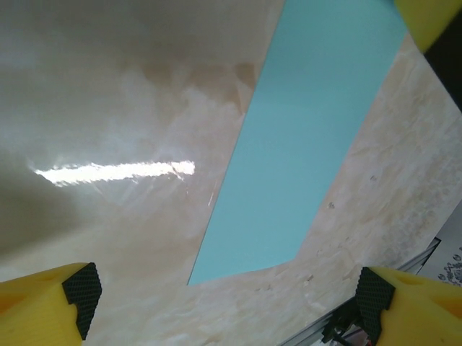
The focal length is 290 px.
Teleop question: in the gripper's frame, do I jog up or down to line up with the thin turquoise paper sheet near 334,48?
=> Up
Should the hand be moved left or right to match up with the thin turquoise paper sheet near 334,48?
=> Right
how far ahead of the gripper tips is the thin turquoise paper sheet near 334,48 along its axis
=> Approximately 7.8 cm
